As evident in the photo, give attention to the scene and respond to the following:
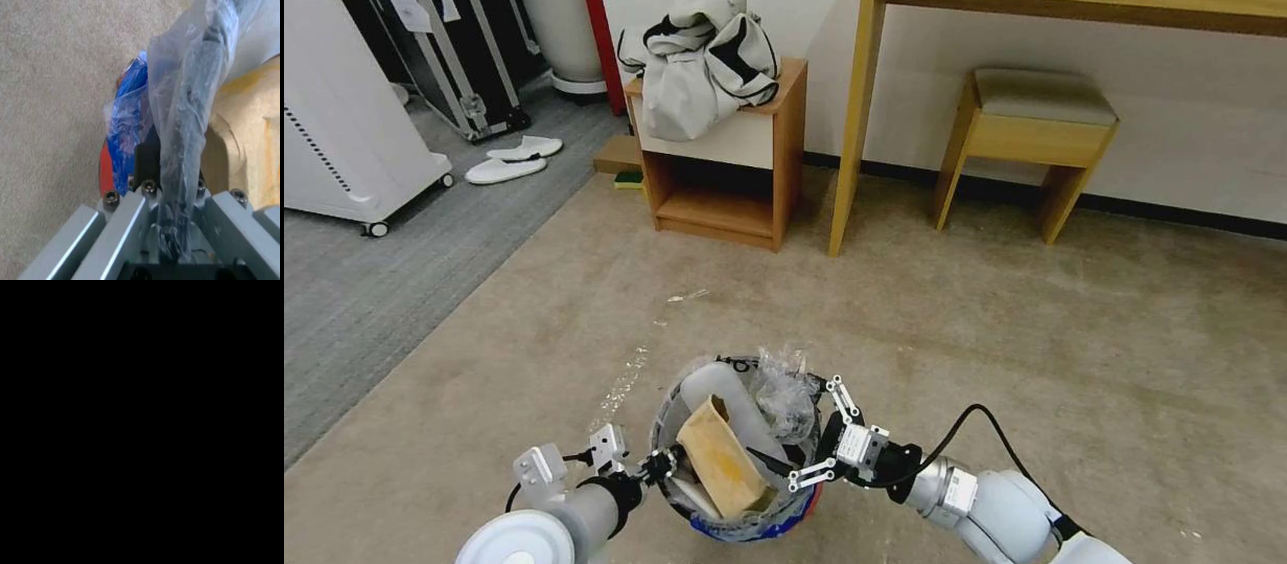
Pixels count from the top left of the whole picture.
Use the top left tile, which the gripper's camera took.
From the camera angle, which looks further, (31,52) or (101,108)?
(101,108)

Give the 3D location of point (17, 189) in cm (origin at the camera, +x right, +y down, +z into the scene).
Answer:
(-20.0, 6.0, 31.2)

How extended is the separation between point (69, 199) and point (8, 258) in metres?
0.111

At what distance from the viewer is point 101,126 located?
41.5 centimetres

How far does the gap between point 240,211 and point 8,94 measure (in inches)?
14.06

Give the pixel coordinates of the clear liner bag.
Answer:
[182, 117]

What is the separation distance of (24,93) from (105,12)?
225 millimetres

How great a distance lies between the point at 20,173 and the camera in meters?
0.316

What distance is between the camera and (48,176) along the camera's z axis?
0.342 m

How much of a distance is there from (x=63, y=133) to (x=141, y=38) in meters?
0.284

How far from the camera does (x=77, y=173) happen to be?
0.374 metres

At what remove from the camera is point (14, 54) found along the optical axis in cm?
31.8

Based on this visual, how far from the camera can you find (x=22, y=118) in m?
0.323

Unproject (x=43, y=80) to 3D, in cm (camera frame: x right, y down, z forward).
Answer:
(-17.6, -8.1, 34.5)

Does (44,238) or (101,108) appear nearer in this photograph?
(44,238)

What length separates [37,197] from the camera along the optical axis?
328 mm

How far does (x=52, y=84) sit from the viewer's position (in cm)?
35.5

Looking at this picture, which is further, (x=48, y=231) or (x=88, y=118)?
(x=88, y=118)
